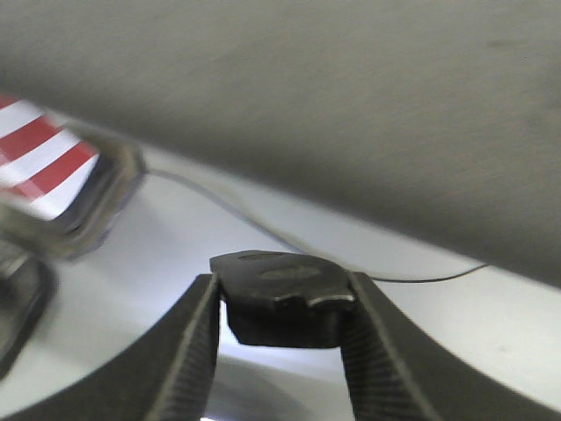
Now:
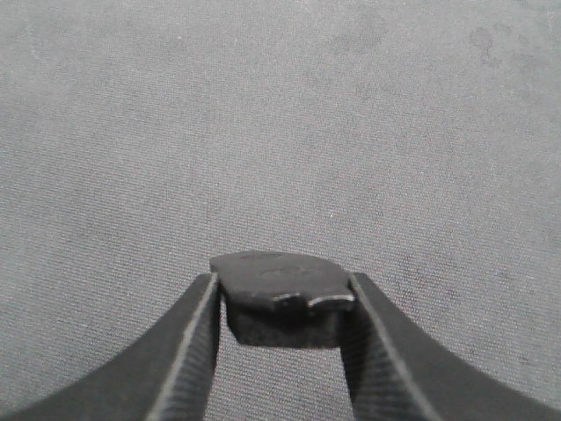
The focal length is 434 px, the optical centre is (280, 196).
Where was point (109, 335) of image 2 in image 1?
[310, 88]
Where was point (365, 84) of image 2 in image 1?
out of view
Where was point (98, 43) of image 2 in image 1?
out of view
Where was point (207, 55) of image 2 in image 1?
out of view
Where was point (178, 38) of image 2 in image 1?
out of view
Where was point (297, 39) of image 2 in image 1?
out of view
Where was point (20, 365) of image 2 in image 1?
[244, 102]
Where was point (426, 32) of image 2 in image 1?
out of view
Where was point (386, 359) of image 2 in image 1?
on the gripper
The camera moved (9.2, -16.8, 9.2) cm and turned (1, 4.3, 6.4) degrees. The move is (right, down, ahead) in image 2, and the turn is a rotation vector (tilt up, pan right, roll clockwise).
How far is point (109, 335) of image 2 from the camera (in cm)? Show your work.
Match in image 1: (310, 88)
Lens distortion: small
With the camera's turn undone = (310, 88) rotated by (-1, -4.3, -6.4) degrees = (266, 95)
Disparity in y = 95 - 335 = -240 px
Pixels from centre = 95 - 196 = -101 px
Depth = (focal length * move down - pixels from centre * move ahead) / disparity = (434 * (-16.8) - (-101) * 9.2) / (-240) = (-7291.2 - (-929.2)) / (-240) = -6362 / (-240) = 26.5 cm
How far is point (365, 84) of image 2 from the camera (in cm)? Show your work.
Match in image 1: out of view, so can't triangulate
Depth ~ 34.4 cm
